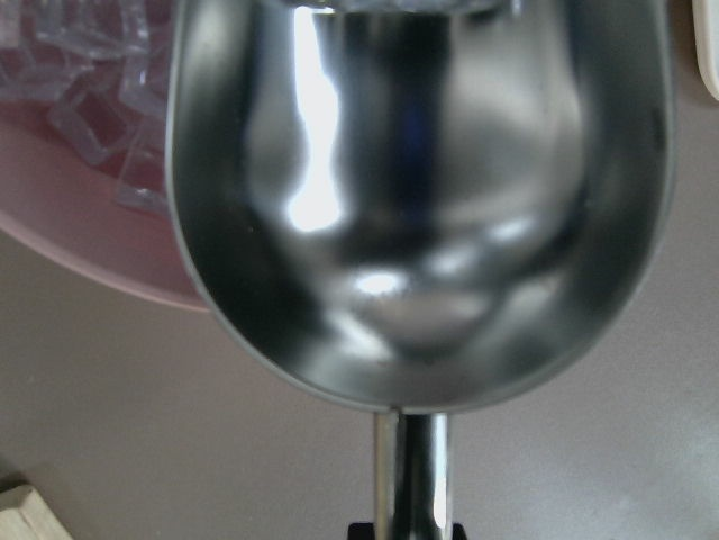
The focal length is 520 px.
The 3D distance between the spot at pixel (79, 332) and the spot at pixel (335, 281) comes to 0.154m.
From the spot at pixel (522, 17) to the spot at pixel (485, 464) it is 0.244m.
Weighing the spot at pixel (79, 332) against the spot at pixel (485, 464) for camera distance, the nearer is the spot at pixel (79, 332).
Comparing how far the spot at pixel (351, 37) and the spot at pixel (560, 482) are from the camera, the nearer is the spot at pixel (351, 37).
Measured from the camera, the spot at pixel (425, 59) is 0.124m away.
